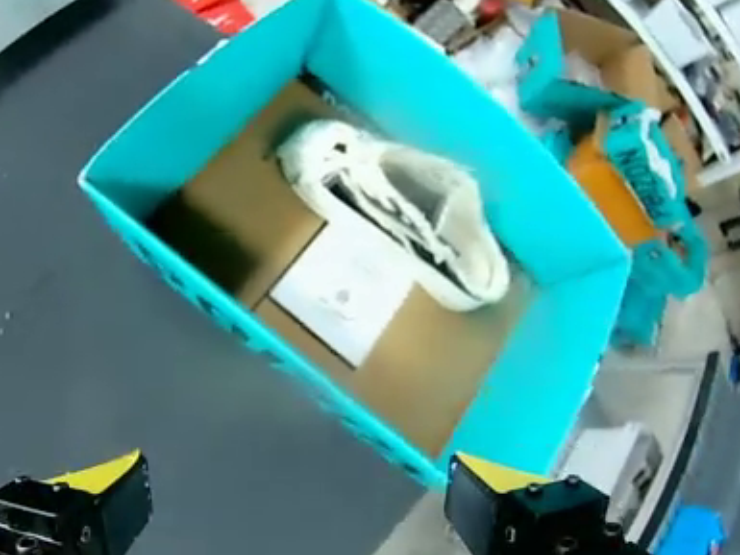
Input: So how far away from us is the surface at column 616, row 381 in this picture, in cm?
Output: Around 144.8 cm.
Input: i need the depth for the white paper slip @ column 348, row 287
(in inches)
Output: Around 16.2 in.
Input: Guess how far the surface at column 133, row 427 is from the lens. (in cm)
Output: Around 31.1 cm.
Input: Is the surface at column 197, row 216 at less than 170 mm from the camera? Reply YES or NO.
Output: NO.
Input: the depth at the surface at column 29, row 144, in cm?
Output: Around 32.2 cm.
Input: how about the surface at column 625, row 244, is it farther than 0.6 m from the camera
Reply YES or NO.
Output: YES.
